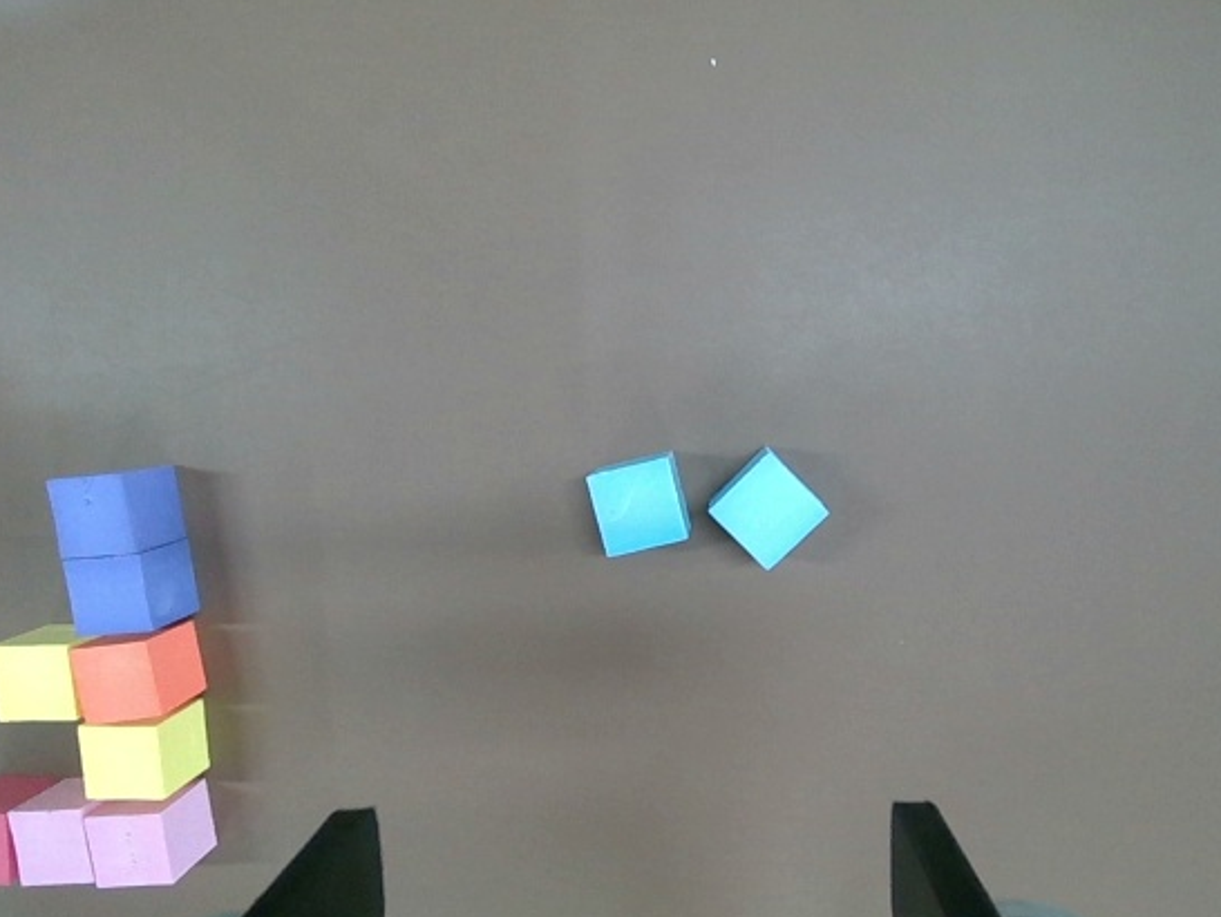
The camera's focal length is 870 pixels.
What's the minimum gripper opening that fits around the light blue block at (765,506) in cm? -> Looks like 6.4 cm.
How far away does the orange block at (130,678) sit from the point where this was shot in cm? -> Estimated at 64.5 cm.
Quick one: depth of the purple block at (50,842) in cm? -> The purple block at (50,842) sits about 66.4 cm away.
